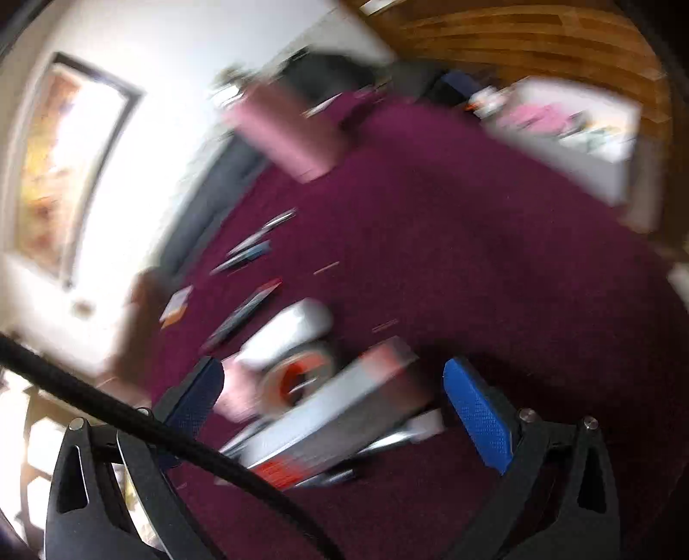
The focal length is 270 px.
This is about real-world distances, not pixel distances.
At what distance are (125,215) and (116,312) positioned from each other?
3.441 feet

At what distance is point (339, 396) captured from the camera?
0.102 meters

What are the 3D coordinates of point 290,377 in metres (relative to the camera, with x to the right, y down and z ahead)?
(-0.026, 0.060, 0.162)

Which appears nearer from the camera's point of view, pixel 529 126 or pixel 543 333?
pixel 543 333

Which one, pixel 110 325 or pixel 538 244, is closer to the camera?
pixel 538 244

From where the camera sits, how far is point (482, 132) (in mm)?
141

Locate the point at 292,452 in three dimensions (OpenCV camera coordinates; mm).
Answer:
(-17, 76, 101)

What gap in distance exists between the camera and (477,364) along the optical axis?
0.097 meters

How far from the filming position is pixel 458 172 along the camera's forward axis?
0.146 meters

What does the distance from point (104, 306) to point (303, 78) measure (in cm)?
241.4

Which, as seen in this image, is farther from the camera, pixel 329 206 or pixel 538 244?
pixel 329 206

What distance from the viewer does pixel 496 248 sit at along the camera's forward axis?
0.111m

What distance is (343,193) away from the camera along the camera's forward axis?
23.9cm

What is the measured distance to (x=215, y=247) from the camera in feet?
1.757

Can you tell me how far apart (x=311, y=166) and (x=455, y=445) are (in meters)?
0.298

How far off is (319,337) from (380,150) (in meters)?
0.177

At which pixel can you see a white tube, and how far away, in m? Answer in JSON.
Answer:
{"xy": [289, 332], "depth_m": 0.171}

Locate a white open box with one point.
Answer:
(560, 129)

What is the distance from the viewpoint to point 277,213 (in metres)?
0.342

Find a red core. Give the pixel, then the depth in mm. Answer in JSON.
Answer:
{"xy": [297, 379], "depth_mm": 163}
